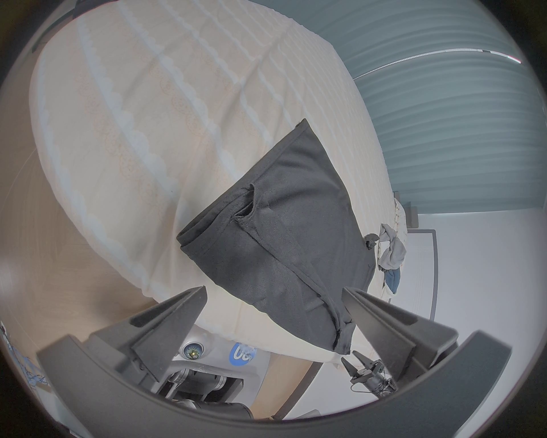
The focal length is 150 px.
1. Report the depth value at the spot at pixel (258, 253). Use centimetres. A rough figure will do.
17 cm
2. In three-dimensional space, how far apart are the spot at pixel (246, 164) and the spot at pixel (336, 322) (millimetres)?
398 mm
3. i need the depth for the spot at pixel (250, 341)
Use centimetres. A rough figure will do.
17 cm
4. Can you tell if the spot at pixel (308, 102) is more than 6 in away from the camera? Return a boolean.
true
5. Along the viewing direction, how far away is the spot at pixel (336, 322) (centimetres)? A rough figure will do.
31 cm
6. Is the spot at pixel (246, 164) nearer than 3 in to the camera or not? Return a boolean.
false
